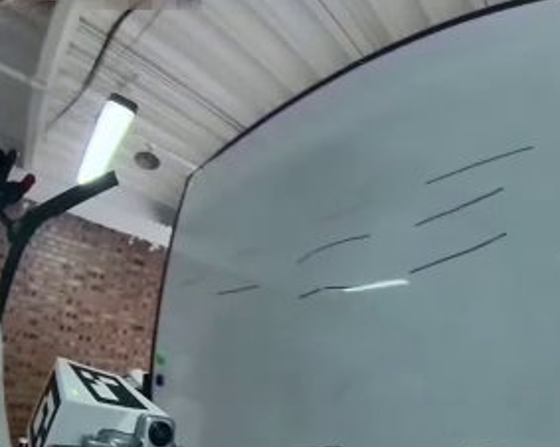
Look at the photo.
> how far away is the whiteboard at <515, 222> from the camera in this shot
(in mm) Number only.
214
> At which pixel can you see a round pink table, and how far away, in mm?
round pink table not found
